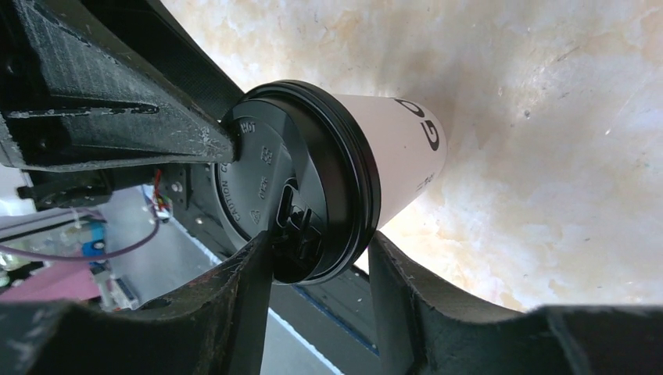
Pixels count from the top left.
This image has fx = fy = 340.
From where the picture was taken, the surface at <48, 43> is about 11.6 cm away.
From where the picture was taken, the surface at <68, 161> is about 13.6 cm away.
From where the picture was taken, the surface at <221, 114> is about 18.2 cm away.
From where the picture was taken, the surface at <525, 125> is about 17.8 cm away.
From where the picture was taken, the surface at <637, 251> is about 16.2 cm away.
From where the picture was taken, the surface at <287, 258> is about 13.4 cm away.
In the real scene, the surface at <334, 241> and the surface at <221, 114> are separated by 10.4 cm, point to point.
